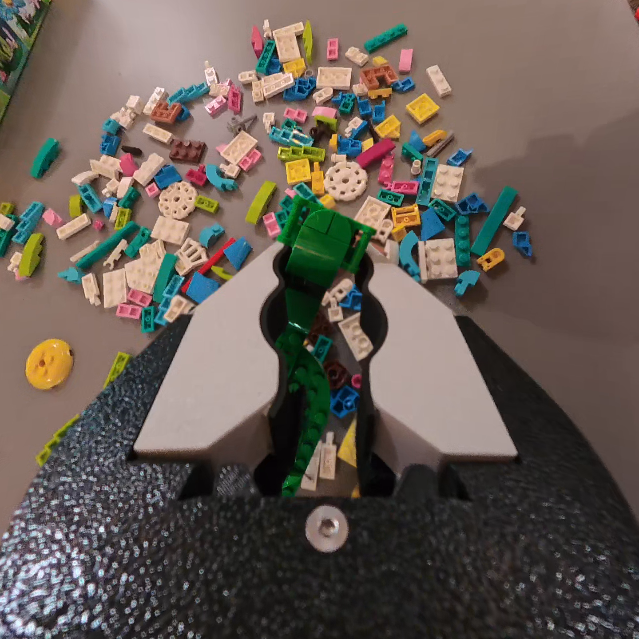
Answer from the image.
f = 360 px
What depth would a depth sensor at the camera report for the green lego assembly located at 319,246?
111 millimetres
I'd like to know the distance between the curved studded stem located at 310,398 and the green lego assembly located at 319,246.
72 millimetres
Depth-wise, which is further back, the spot at 453,238 or the curved studded stem located at 310,398?
the spot at 453,238
Would you say the spot at 605,628 lies more than 80 millimetres from where the camera is?
nope
Any idea how far the spot at 385,187 is from the spot at 318,65?
117 millimetres
